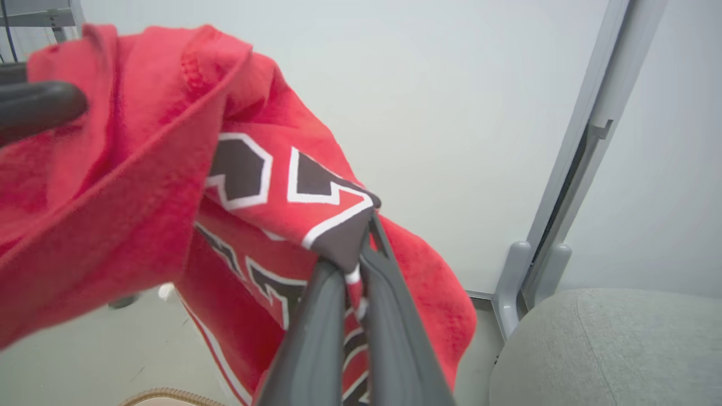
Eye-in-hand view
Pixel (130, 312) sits 0.668 metres from the camera.
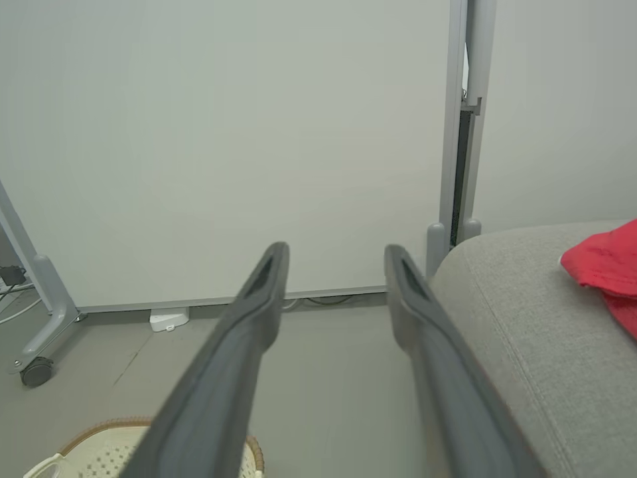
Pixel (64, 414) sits 0.673 metres from the camera.
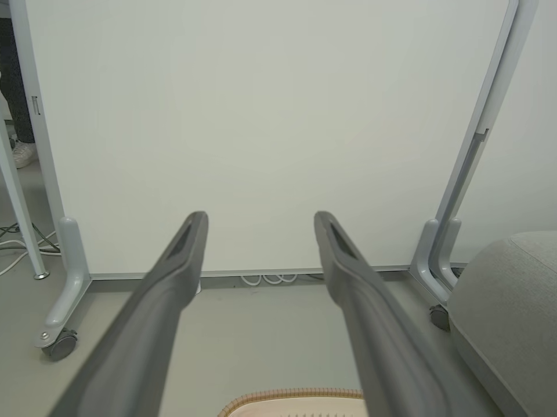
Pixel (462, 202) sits 0.826 metres from the camera.
